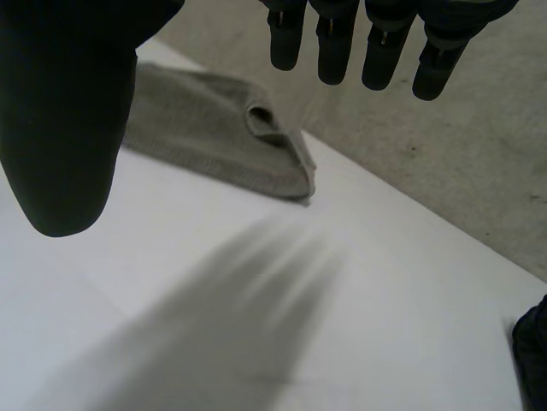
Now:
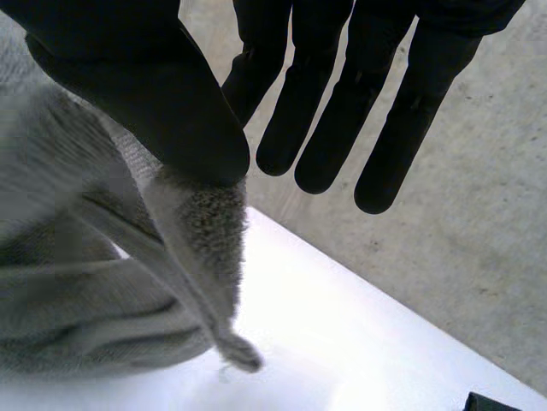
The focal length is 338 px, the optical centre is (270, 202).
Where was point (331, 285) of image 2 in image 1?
[364, 191]
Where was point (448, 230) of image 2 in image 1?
[501, 131]
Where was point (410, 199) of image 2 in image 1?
[460, 95]
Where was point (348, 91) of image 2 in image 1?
moved
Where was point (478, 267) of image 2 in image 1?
[531, 172]
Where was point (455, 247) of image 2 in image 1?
[507, 150]
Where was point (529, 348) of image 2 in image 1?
out of view
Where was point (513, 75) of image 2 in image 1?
out of view
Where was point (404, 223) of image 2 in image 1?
[449, 123]
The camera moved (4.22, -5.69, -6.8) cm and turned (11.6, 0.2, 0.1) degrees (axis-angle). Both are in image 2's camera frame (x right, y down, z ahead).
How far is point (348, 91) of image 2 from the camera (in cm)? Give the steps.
In image 1: it moved, so can't triangulate
Depth ≈ 14.3 cm
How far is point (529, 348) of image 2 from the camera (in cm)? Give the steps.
In image 1: out of view, so can't triangulate
Depth ≈ 57.5 cm
